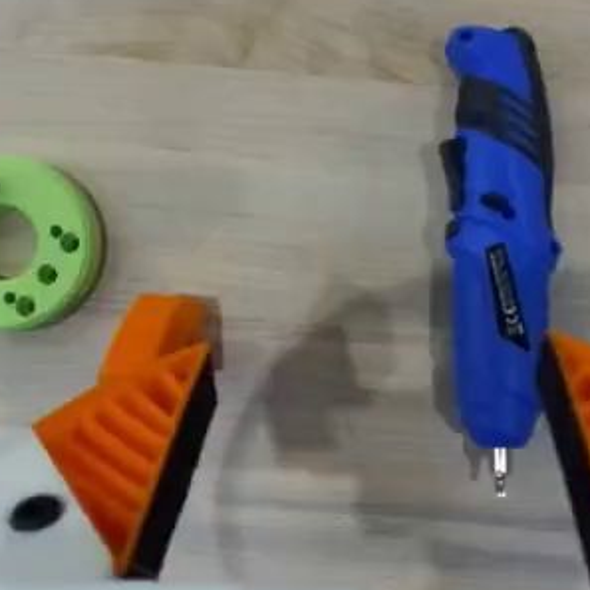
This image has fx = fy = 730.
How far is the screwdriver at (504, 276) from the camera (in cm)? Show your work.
True span ≈ 20.0 cm
Edge pixels: (489, 28), (516, 447)
Apparent span = √((516 - 489)² + (447 - 28)²) = 420 px
Distance from the camera = focal length × true span / apparent span = 730 × 20.0 / 420 = 34.8 cm
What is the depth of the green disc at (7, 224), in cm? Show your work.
True span ≈ 8.6 cm
Edge pixels: (7, 155), (7, 328)
Apparent span = 328 - 155 = 173 px
Distance from the camera = focal length × true span / apparent span = 730 × 8.6 / 173 = 36.3 cm
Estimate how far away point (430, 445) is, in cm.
37.7
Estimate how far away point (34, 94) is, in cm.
38.3
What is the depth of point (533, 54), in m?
0.353
